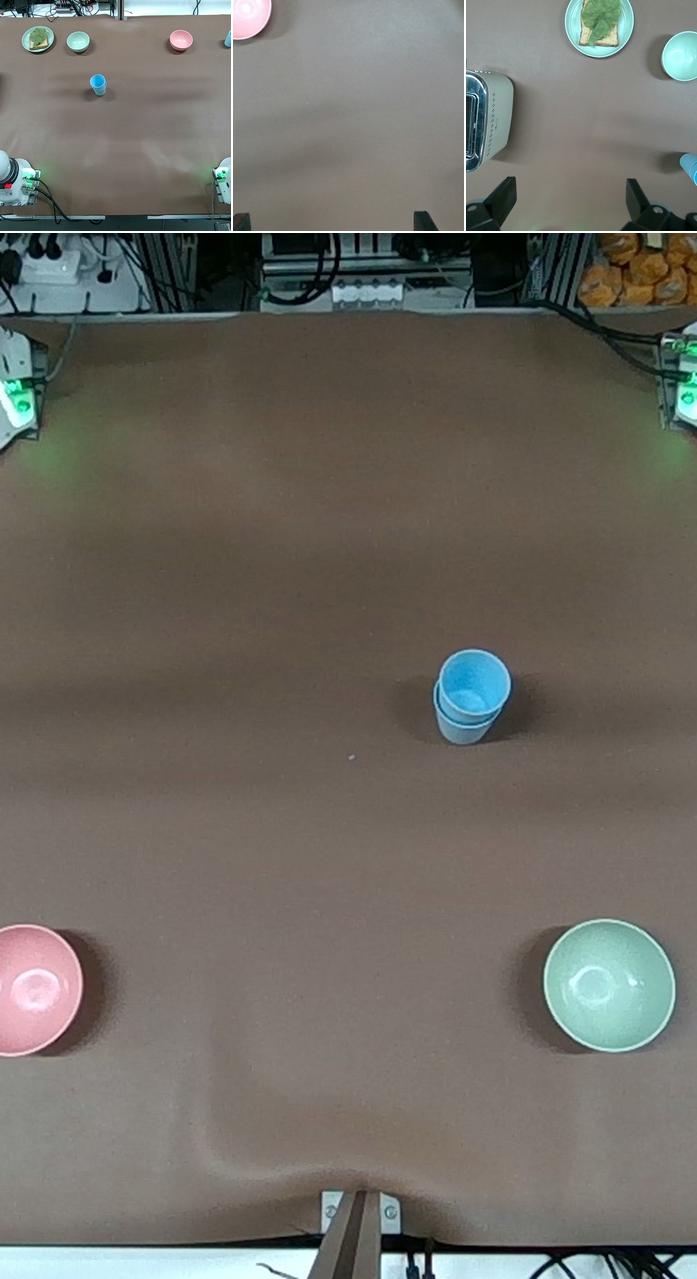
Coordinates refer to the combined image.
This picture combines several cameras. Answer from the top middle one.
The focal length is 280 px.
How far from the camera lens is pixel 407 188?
0.643m

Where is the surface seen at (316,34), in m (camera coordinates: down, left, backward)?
(-0.169, 0.067, -0.578)

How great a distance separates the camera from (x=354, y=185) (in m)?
0.642

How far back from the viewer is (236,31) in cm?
55.8

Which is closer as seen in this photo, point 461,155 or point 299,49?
point 299,49

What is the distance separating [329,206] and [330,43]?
37.5cm

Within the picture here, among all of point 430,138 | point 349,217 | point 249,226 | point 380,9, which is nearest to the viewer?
point 249,226

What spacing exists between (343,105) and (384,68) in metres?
0.119

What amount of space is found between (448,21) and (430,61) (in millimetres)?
89

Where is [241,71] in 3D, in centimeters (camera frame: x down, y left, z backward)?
(-9.4, 23.0, -59.6)

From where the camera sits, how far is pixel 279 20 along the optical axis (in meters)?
0.574

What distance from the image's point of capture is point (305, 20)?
0.573 m

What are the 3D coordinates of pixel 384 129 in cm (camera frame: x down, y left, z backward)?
(3.2, -7.9, -61.5)

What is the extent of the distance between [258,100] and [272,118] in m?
0.049

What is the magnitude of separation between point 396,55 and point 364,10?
114 millimetres

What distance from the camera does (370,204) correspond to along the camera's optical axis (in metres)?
0.651

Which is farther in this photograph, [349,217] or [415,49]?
[349,217]

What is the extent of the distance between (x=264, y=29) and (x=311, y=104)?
18.5cm

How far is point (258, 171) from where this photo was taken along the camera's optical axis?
63.9cm

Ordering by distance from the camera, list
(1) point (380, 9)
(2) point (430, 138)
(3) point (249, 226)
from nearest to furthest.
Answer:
(3) point (249, 226) → (1) point (380, 9) → (2) point (430, 138)

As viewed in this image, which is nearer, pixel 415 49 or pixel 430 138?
pixel 415 49

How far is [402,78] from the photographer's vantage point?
1.947 feet

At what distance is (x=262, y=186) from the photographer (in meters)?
0.646
